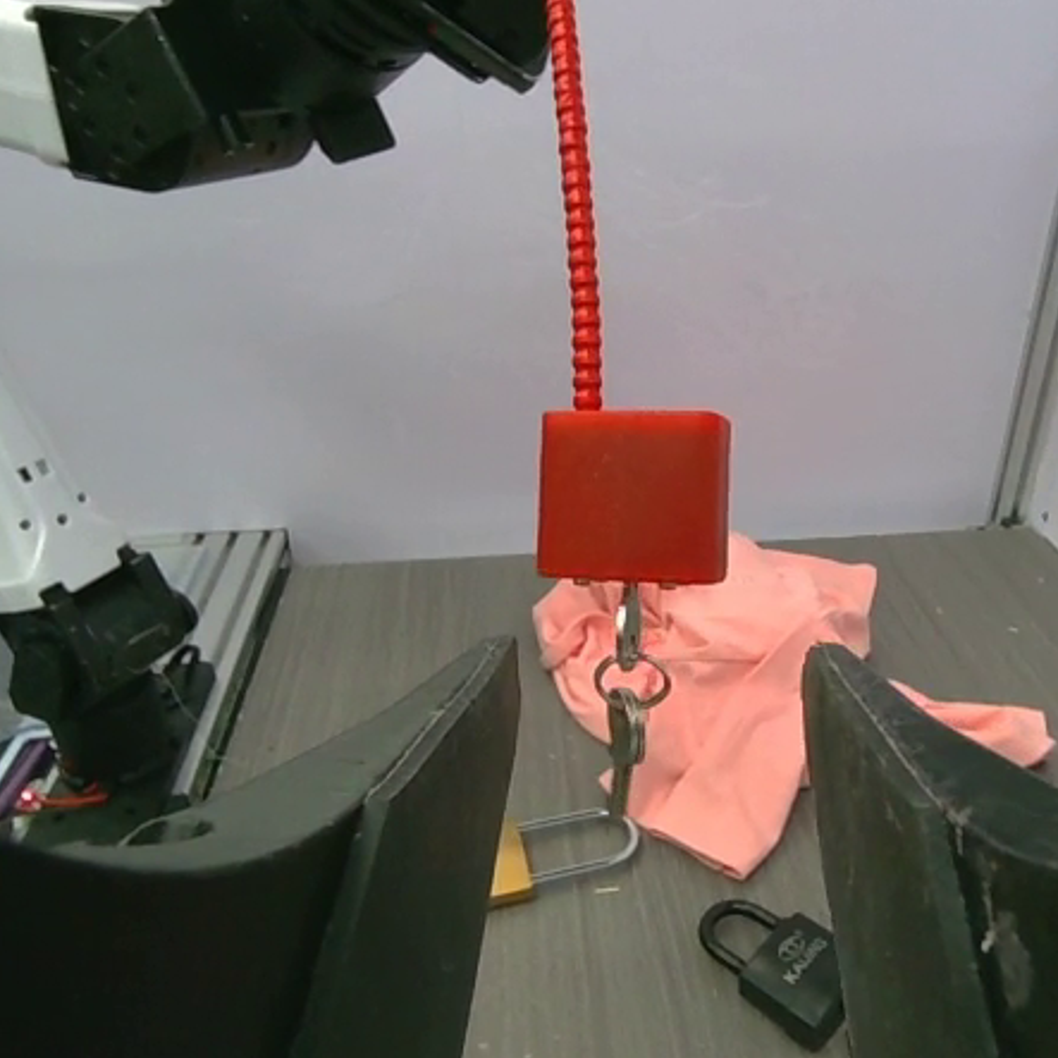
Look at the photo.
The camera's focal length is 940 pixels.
### What does the red padlock located at (634, 481) measure across, in meters? Answer in JSON.
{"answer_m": 0.030}

### Determine whether the lock located at (789, 977) or the red padlock located at (634, 481) is closer to the camera. Answer in JSON.
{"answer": "red padlock"}

